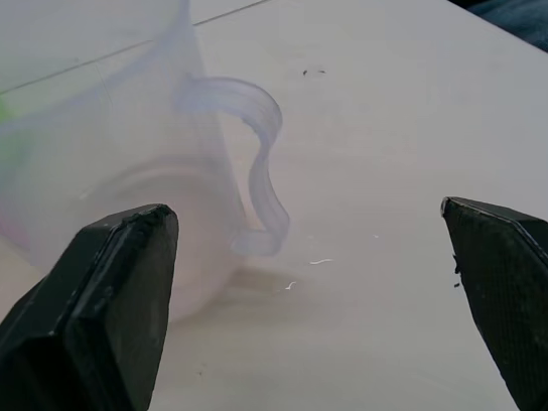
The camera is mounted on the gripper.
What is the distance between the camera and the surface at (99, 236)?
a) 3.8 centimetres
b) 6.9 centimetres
b

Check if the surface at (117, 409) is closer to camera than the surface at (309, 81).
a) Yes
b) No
a

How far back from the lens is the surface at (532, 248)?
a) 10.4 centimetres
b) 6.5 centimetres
b

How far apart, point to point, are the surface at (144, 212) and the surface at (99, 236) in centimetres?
1.5 centimetres

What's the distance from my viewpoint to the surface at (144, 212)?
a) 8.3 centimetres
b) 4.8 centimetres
a

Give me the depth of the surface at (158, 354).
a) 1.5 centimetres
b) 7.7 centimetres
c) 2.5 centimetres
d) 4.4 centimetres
b

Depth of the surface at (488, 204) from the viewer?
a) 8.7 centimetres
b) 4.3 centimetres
a

